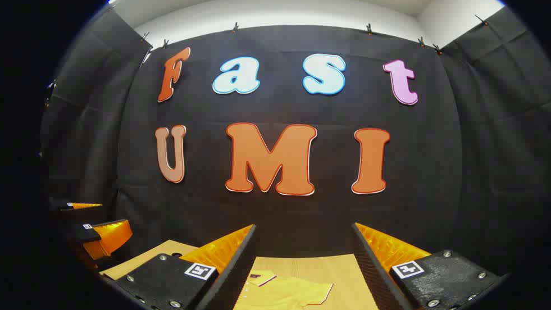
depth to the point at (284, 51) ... 75.8 centimeters
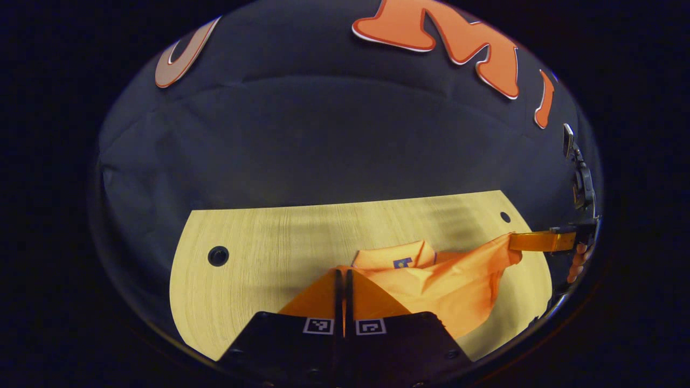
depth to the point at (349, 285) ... 11.4 centimeters
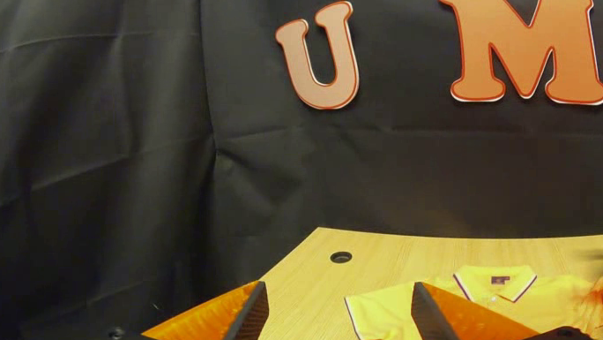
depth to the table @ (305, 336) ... 41.0 centimeters
